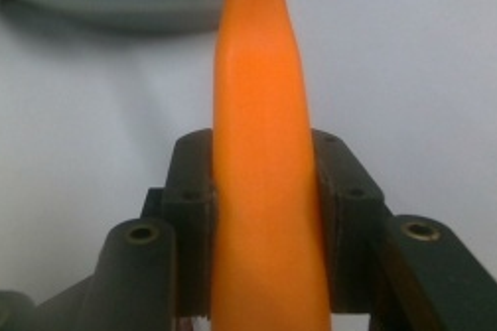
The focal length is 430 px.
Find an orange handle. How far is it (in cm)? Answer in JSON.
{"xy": [269, 312], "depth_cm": 7.2}
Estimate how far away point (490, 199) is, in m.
0.19
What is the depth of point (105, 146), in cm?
21.1
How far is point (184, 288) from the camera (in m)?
0.08
